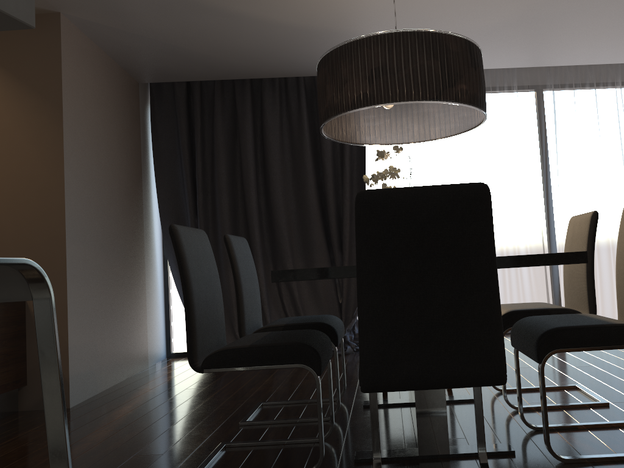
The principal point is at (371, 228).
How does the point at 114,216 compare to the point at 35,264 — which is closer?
the point at 35,264

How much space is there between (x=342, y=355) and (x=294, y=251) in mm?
2125

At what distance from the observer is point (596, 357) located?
3.84 meters

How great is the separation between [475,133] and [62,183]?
145 inches

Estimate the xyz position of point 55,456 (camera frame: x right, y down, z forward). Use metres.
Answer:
(-0.49, 0.35, 0.83)

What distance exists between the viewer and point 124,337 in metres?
4.13

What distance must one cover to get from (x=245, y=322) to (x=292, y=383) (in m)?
1.04

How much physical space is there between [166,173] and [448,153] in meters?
2.71

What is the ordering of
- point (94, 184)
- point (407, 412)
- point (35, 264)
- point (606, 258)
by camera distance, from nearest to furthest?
point (35, 264) < point (407, 412) < point (94, 184) < point (606, 258)

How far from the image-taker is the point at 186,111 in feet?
16.5

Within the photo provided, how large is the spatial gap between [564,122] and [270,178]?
9.96 ft

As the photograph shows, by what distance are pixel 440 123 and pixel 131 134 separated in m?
3.07

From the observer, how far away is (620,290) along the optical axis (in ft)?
7.56

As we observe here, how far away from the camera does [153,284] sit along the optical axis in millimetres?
4854

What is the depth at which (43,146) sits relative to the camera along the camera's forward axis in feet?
11.1

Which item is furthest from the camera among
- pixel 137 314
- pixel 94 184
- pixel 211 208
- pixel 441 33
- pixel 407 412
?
pixel 211 208

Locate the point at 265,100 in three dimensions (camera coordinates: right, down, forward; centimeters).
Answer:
(-99, -121, 505)

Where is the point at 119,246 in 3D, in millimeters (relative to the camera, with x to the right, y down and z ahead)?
(-1948, 138, 4145)

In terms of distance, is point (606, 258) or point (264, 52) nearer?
point (264, 52)

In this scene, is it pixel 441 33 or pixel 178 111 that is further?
pixel 178 111

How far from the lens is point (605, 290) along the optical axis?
17.7 feet

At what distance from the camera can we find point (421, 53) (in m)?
2.21

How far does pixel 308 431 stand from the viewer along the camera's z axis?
2.52 metres
